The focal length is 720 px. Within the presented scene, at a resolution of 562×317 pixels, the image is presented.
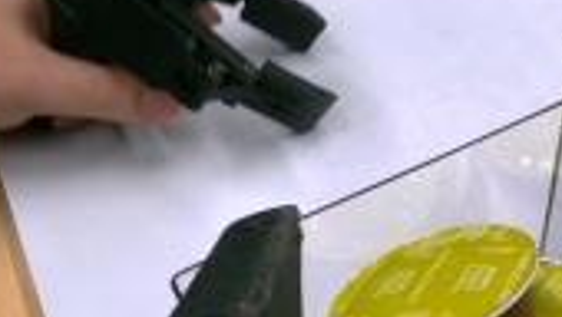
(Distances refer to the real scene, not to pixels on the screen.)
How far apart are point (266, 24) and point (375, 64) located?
6.0 cm

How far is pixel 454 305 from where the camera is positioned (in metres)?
0.15

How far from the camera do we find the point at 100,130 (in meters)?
0.37

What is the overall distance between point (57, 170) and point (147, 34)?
9.5 centimetres

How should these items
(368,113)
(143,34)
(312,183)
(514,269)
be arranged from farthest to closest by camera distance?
(368,113) > (312,183) > (143,34) > (514,269)

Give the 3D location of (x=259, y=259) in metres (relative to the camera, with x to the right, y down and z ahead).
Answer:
(-0.002, 0.012, 0.089)

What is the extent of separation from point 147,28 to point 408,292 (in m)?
0.17

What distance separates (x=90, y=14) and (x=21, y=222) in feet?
0.32

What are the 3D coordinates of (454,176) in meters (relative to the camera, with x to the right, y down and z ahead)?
(0.077, 0.008, 0.310)

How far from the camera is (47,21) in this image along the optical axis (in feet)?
1.11

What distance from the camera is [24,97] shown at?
1.046ft

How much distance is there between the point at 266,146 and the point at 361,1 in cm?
13.1

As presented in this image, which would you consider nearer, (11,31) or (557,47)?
(11,31)

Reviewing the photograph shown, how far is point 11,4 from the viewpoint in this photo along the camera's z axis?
32.8 cm

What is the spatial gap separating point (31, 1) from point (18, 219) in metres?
0.09

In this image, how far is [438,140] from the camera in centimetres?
33.4

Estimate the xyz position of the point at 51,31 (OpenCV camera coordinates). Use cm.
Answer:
(-9.8, -5.4, 33.9)

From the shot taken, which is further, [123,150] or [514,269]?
[123,150]

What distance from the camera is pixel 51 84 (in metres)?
0.32

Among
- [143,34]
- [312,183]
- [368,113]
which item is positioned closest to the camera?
[143,34]

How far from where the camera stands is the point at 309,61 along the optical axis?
0.39 metres

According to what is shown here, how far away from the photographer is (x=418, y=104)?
35.6 cm

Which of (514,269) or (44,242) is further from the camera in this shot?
(44,242)
